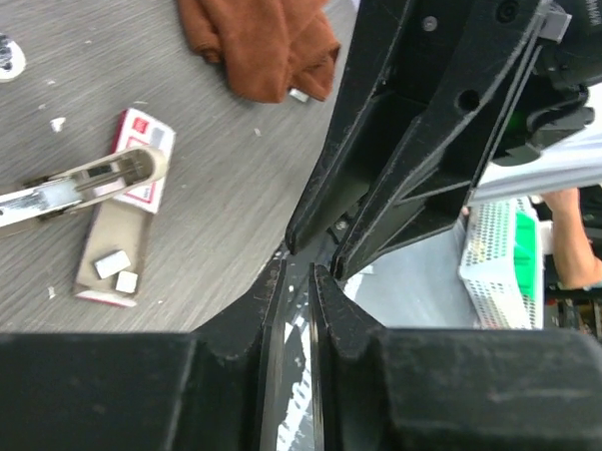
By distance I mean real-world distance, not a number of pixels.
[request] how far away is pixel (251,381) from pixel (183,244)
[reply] roughly 26.3 centimetres
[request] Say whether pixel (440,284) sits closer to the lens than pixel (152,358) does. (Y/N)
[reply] N
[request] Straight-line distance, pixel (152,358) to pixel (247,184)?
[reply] roughly 34.2 centimetres
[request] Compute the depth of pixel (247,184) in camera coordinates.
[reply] roughly 37.0 centimetres
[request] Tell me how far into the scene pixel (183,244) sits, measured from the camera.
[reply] roughly 30.6 centimetres
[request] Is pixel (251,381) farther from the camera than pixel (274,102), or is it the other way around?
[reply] pixel (274,102)
